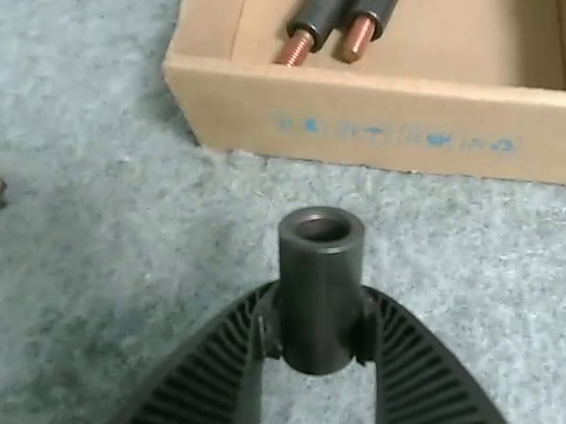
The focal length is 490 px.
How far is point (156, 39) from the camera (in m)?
0.220
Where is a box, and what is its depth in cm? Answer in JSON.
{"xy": [409, 125], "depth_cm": 16.3}
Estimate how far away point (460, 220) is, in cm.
18.3
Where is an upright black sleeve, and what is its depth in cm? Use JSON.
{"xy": [319, 269], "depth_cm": 10.3}
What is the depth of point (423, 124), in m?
0.161
